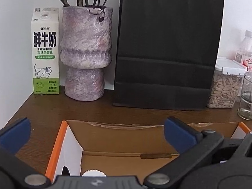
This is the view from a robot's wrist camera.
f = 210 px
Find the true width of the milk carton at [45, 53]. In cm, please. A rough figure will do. I'd put it at 7 cm.
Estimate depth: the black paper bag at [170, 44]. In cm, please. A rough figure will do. Roughly 48 cm.
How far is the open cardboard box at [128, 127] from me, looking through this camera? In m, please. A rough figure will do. Somewhere near 0.33 m.
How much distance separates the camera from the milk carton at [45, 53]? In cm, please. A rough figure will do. Close to 53 cm.
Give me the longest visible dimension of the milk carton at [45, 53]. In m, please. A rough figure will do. It's 0.23 m long.
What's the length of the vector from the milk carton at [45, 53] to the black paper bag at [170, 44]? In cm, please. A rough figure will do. ~31 cm
